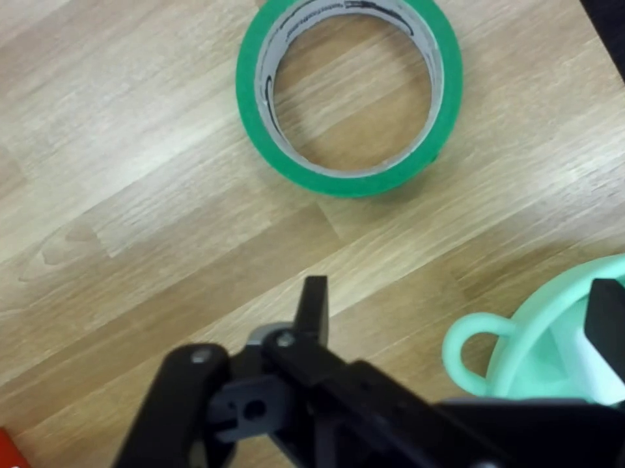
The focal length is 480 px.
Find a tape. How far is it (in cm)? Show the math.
Location: (251, 85)
Opposite edges: (237, 98), (461, 98)
Span in pixels = 461 - 237 = 224 px
True span: about 9.8 cm
Distance from the camera = focal length * true span / span in pixels = 480 * 9.8 / 224 = 21.0 cm
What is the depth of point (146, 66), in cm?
23.6
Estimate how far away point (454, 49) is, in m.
0.203
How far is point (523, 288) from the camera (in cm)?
23.6
